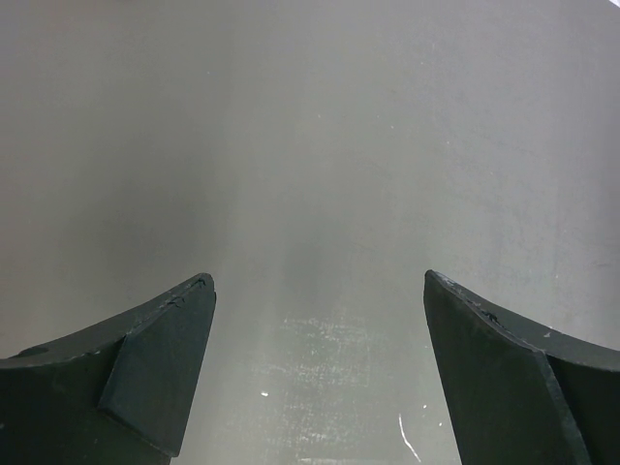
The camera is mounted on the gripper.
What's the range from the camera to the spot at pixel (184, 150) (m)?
0.246 m
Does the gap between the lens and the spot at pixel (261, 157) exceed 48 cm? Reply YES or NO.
NO
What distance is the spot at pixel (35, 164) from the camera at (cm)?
21.4 cm
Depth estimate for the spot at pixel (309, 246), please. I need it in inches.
10.7 in
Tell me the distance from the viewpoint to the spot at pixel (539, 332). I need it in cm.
8.6 cm
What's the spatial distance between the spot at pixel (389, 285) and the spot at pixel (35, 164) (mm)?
245 mm
